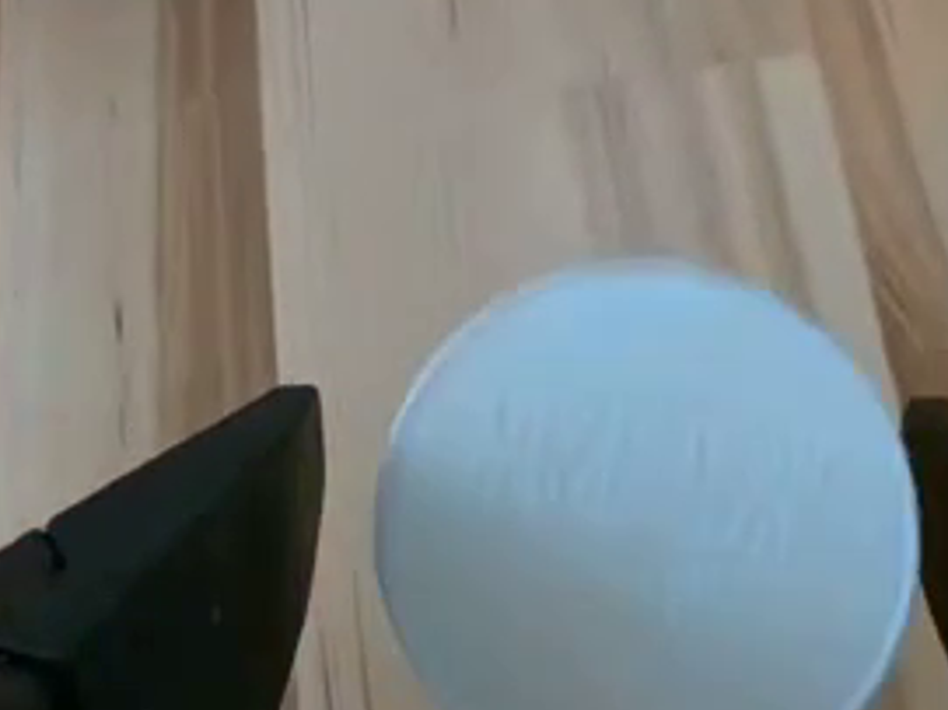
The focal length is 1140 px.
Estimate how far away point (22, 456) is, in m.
0.17
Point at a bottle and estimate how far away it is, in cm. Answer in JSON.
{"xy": [645, 533], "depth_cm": 8.8}
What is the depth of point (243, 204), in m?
0.18
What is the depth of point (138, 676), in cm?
6.7
